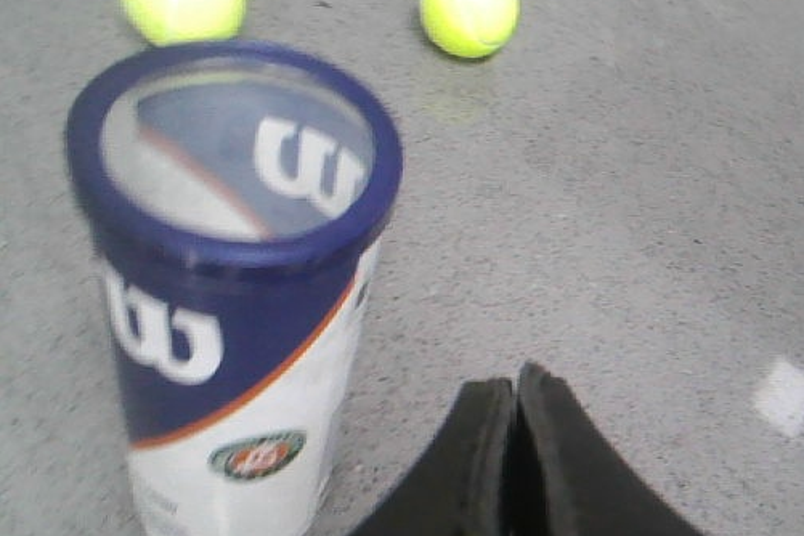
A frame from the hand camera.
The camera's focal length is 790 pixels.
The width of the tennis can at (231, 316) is 65 millimeters.
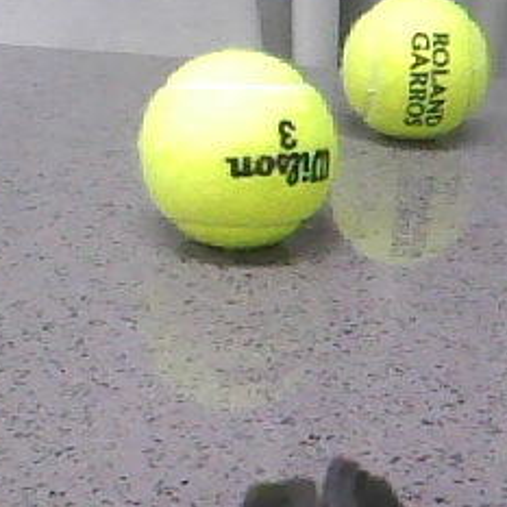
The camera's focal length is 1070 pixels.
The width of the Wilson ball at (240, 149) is 64 millimeters.
